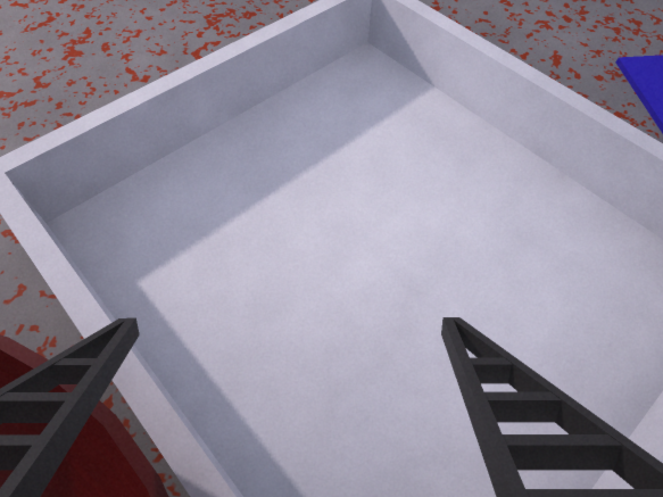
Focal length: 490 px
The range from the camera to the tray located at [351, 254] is 184 millimetres.
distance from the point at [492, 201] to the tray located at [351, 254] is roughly 64 millimetres
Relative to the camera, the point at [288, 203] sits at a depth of 196 millimetres.
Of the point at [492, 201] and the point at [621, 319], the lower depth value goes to the point at [621, 319].
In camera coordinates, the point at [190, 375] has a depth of 158 millimetres.
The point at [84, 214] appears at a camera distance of 191 millimetres.
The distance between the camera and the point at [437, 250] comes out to 185 millimetres.
